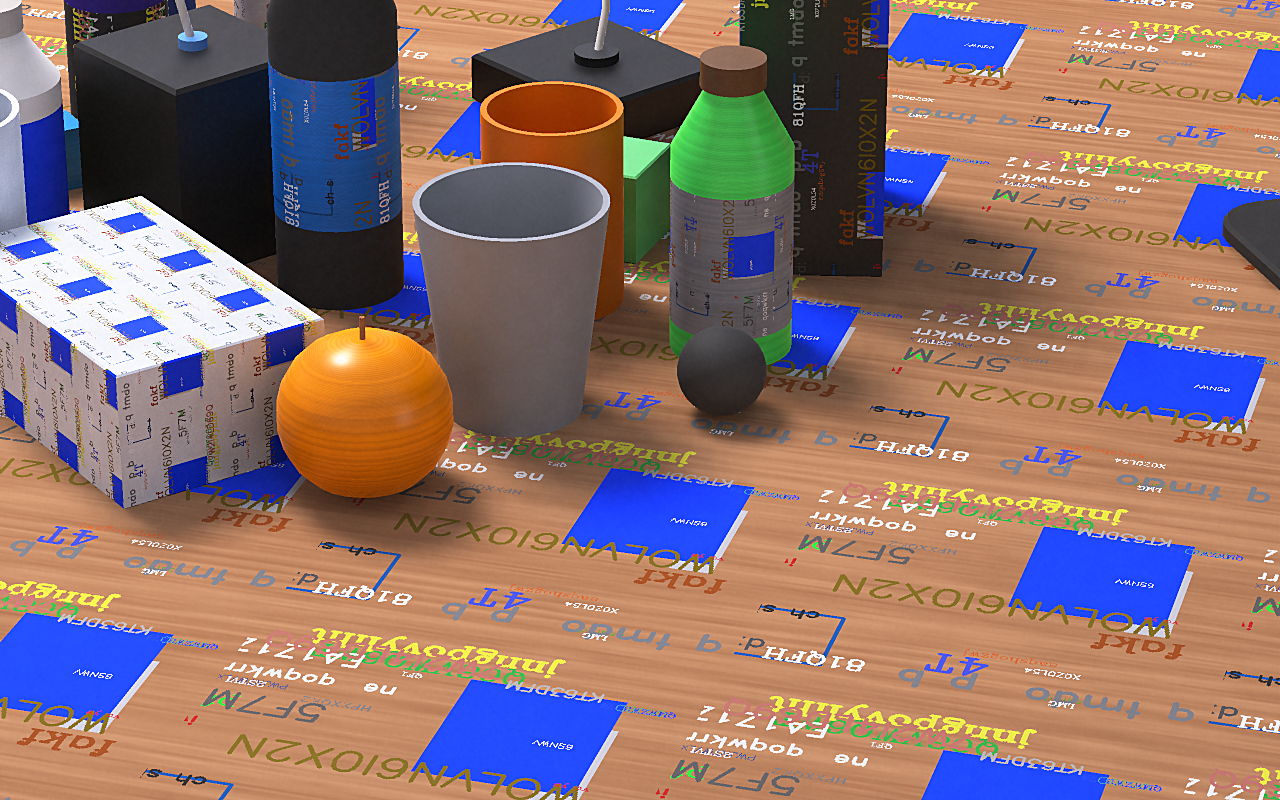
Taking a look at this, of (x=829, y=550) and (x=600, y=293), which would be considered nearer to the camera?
(x=829, y=550)

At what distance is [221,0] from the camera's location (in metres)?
2.345

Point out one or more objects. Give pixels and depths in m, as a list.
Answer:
- box (143, 350): 1.795 m
- cup (513, 290): 1.820 m

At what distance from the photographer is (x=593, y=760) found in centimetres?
161.6

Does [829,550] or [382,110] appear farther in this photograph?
[382,110]

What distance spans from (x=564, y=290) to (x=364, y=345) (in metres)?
0.098

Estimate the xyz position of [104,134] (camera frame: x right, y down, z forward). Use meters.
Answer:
(-0.256, -0.127, 2.021)

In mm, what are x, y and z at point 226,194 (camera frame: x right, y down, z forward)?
(-196, -97, 2002)

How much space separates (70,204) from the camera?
2.092 metres

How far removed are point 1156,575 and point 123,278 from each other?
47.2 cm

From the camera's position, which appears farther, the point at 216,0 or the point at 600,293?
the point at 216,0

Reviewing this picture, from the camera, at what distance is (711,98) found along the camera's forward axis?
1.884m

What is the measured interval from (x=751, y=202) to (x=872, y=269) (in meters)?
0.141

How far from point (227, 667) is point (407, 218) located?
445 mm

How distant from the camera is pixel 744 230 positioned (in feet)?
6.209

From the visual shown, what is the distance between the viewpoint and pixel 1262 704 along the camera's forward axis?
5.425 ft

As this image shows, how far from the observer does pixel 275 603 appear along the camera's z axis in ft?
5.665

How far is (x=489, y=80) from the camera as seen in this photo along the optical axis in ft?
7.201
